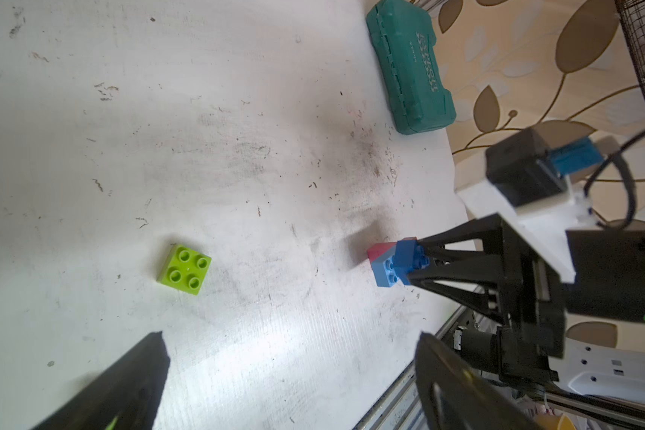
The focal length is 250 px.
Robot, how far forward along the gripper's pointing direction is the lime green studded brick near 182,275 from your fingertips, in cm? 9.8
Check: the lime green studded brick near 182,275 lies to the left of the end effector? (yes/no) yes
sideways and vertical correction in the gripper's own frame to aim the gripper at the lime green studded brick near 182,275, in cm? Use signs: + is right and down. -8.9, 5.5
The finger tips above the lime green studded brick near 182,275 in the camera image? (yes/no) no
